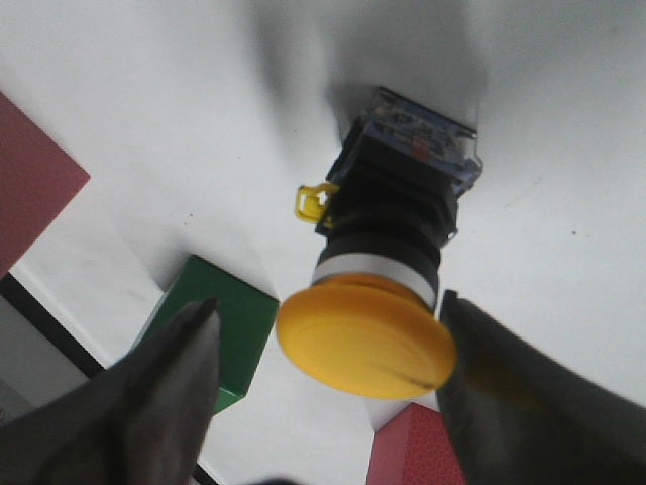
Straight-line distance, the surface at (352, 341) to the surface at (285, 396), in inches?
9.3 inches

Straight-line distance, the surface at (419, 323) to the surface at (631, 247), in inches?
4.0 inches

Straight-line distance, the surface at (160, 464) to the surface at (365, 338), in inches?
1.6 inches

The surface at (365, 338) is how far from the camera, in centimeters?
8.7 centimeters

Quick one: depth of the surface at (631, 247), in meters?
0.151 meters

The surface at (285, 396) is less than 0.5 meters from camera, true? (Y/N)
Y

